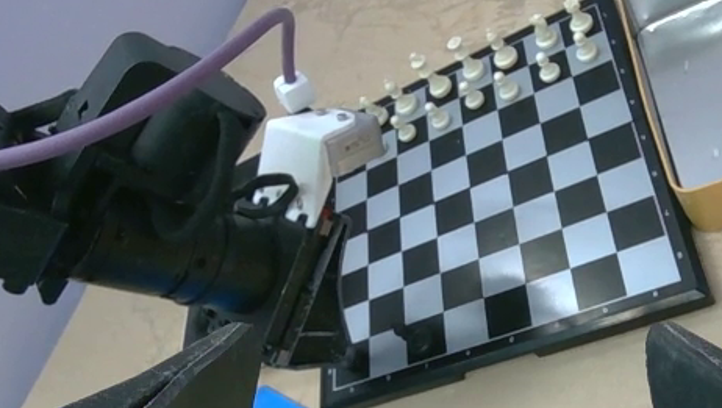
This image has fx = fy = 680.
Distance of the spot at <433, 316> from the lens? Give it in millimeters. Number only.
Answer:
470
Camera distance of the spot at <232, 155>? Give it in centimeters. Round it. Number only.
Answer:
33
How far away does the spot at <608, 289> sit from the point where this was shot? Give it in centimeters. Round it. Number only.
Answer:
40
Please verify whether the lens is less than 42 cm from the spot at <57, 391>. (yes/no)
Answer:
No
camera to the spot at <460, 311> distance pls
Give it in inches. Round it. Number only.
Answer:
18
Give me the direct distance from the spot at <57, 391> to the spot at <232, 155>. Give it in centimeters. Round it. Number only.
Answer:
54
